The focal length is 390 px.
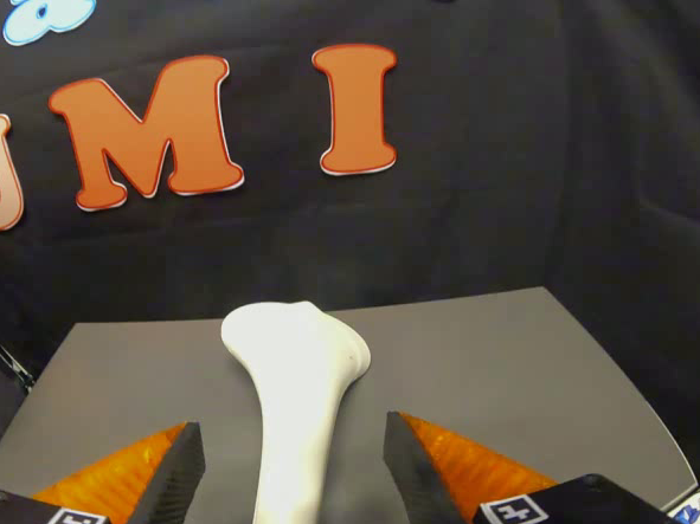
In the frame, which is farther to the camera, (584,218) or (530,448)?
(584,218)

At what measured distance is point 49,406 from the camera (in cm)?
23.4

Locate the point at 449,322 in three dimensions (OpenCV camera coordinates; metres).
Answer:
(0.101, 0.068, 0.376)

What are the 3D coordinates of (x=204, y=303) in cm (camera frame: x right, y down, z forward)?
(-36.2, 11.9, 91.8)

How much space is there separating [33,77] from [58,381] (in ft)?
2.402

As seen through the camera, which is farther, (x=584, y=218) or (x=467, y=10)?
(x=584, y=218)

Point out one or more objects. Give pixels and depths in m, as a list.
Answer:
- grey table [527,373]: 0.301 m
- black cloth wall [588,161]: 0.819 m
- white garment steamer [293,420]: 0.216 m

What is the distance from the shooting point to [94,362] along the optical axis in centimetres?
29.1

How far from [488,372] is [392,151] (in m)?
0.649

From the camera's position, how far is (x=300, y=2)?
60.4 centimetres

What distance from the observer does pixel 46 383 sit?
257 millimetres

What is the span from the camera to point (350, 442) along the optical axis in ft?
0.806

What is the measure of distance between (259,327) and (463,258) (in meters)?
0.829

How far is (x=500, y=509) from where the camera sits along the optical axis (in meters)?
0.072

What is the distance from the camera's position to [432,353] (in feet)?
1.099

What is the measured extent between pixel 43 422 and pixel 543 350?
0.448m

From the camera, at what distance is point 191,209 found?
78.0 cm

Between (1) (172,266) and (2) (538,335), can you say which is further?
(1) (172,266)
